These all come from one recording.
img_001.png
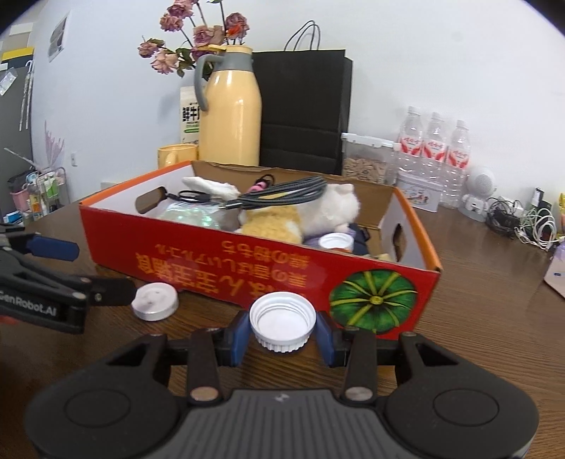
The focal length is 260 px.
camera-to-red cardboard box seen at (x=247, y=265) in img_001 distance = 18.0 cm.
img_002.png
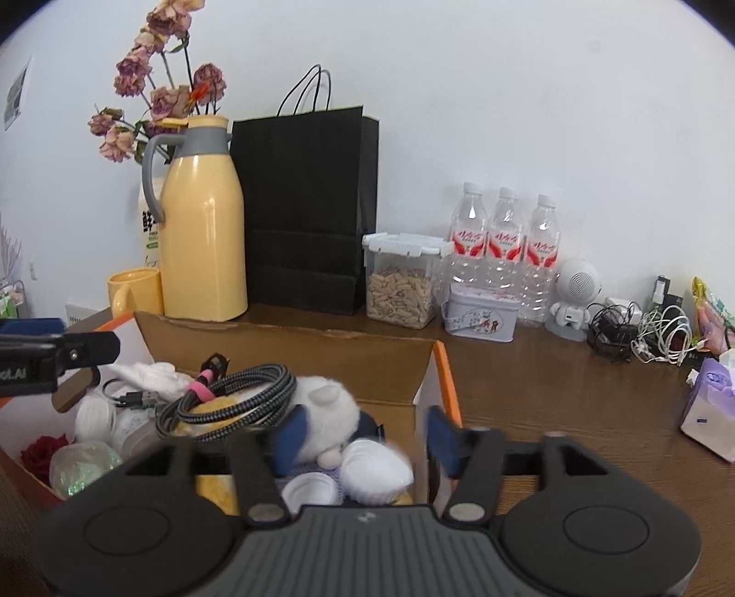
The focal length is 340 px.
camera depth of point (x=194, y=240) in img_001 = 18.1 cm.
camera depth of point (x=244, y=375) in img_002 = 21.7 cm.
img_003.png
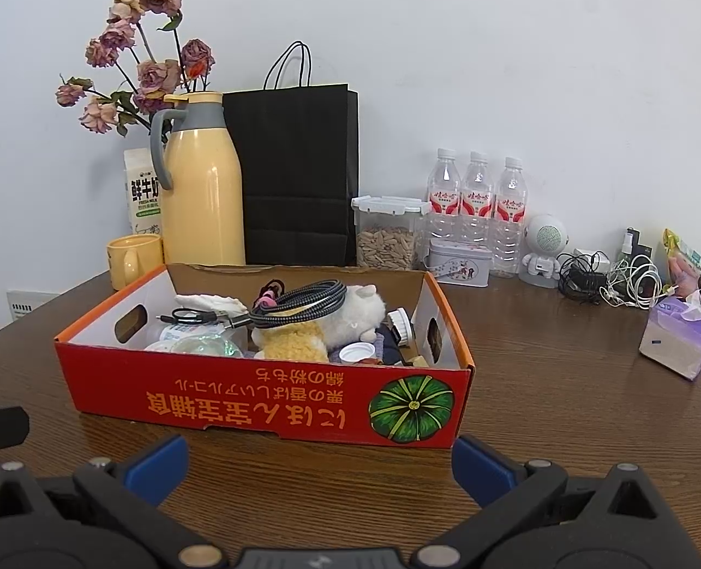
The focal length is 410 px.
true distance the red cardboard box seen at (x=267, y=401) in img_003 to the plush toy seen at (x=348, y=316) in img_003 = 11.2 cm.
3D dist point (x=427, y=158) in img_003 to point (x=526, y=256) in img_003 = 26.3 cm.
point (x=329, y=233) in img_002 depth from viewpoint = 50.6 cm.
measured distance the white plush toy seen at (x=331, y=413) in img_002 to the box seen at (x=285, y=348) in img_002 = 13.9 cm.
